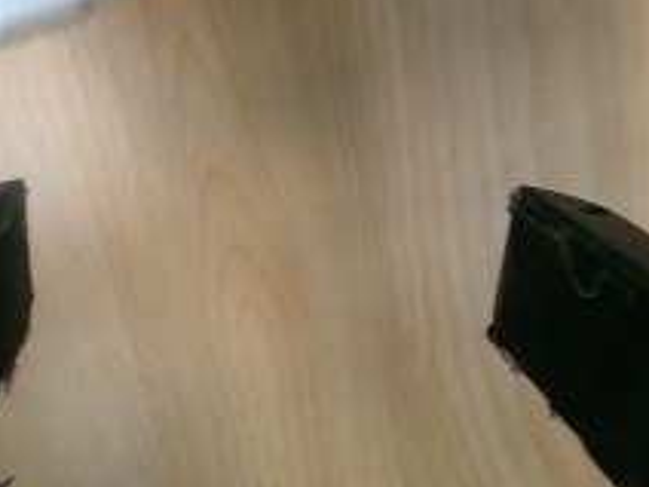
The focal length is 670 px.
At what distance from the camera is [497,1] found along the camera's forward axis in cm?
22.8

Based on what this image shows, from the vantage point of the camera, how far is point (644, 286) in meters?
0.083

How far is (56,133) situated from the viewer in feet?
0.703

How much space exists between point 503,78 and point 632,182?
6.2cm

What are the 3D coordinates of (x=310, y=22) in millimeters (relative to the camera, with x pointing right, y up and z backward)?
(-5, 73, -219)

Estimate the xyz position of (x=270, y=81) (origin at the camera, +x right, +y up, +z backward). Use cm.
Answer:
(-1.8, 5.5, -22.3)

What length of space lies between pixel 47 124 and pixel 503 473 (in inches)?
8.77

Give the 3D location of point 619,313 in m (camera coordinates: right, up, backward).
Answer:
(0.034, -0.008, -0.088)

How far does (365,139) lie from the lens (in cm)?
23.5

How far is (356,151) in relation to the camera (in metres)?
0.236

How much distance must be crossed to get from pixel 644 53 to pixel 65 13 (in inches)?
7.65

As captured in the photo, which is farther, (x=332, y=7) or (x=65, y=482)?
(x=65, y=482)

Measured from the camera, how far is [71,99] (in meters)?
0.212

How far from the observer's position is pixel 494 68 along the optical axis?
0.235 metres

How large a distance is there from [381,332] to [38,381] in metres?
0.130

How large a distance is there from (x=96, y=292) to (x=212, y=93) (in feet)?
0.274

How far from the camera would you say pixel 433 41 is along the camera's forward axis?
0.750 ft

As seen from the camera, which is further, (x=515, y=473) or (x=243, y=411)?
(x=515, y=473)

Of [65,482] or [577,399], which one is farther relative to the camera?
[65,482]

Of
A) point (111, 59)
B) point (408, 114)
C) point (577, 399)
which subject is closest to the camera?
point (577, 399)

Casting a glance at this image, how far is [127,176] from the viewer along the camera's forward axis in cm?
22.3

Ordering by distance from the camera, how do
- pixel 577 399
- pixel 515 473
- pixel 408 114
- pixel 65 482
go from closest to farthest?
pixel 577 399, pixel 408 114, pixel 65 482, pixel 515 473

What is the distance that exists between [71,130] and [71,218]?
32 mm
